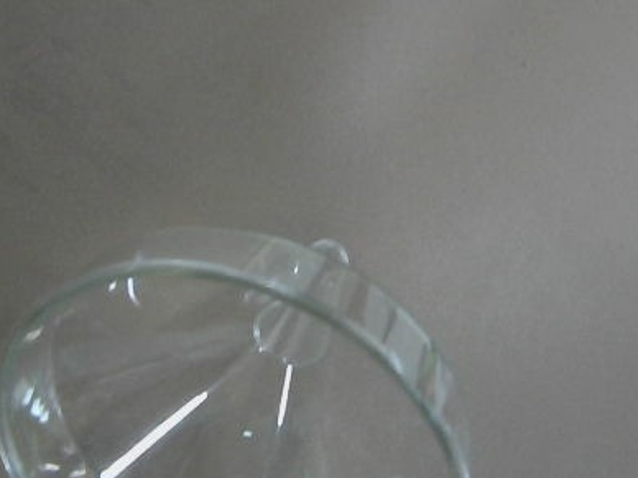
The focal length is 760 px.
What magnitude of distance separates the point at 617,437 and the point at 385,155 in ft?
0.51

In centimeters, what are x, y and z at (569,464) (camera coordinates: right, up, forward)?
(9.9, -8.9, 30.1)

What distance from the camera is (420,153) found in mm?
303

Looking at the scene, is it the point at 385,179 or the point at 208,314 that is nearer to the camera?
the point at 208,314

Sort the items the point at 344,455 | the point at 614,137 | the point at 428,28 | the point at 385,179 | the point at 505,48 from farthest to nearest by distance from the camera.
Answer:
1. the point at 614,137
2. the point at 505,48
3. the point at 428,28
4. the point at 385,179
5. the point at 344,455

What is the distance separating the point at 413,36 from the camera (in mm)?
320

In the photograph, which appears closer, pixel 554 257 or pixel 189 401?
pixel 189 401

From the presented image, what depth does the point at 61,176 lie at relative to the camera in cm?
22.4

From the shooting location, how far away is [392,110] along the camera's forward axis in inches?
11.88

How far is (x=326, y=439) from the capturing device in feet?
0.83

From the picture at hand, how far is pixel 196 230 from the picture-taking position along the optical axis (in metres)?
0.24

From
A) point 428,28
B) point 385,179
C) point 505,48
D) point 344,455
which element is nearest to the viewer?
point 344,455

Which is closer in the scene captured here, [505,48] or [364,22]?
[364,22]

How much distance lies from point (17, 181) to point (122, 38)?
0.200 ft

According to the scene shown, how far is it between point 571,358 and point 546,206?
6.8 cm

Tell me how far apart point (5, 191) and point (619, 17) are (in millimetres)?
332

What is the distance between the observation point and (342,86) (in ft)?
0.96

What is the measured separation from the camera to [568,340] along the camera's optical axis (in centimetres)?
32.1

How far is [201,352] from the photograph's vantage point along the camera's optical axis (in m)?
0.24

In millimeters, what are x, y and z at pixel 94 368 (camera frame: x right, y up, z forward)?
(-63, -37, 218)

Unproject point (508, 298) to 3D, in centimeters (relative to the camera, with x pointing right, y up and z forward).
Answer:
(7.7, -2.4, 30.8)

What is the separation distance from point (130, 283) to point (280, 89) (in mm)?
92

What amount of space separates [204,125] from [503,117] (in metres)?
0.15
